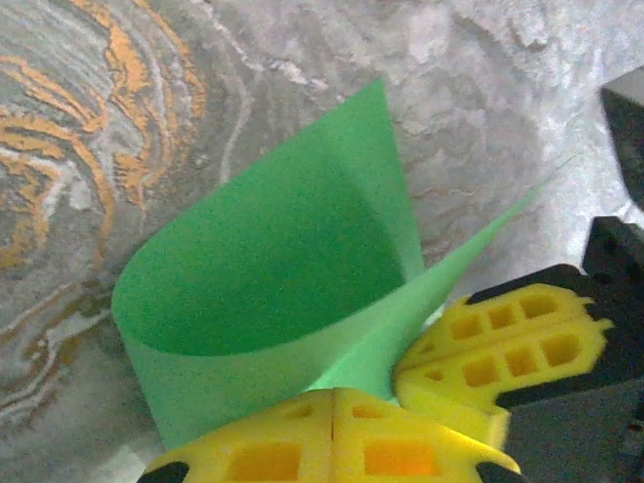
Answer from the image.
pixel <119, 445> depth value: 87 mm
pixel <234, 111> observed depth: 92 mm
pixel <376, 276> camera range: 134 mm
nearer the camera, pixel <185, 116> or pixel <619, 42>: pixel <185, 116>
pixel <390, 181> depth (from camera): 133 mm
depth at pixel <579, 45>: 229 mm
straight-line distance pixel <390, 181> to pixel <619, 42>: 241 mm
